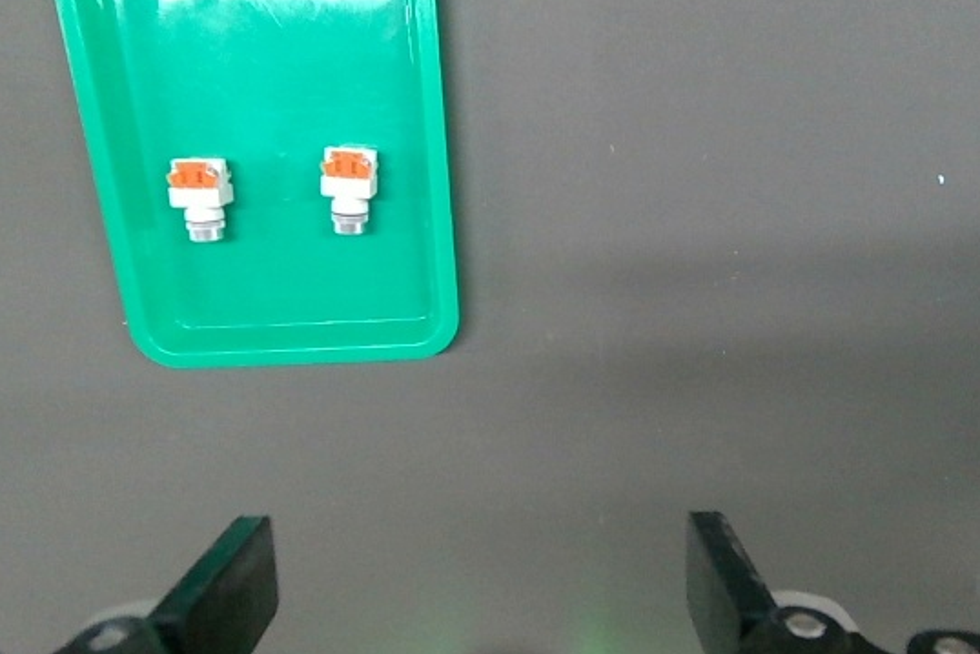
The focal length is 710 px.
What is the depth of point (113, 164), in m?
0.522
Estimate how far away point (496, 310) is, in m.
0.586
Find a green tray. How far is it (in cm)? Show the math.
Position in the image: (257, 39)
Opposite edges: (89, 147), (443, 121)
Span in pixels = √((443 − 89)² + (147 − 121)²) = 355 px
Physical span ≈ 26.3 cm
Distance = focal length × physical span ÷ span in pixels = 710 × 26.3 ÷ 355 = 52.6 cm
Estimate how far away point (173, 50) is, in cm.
52.4
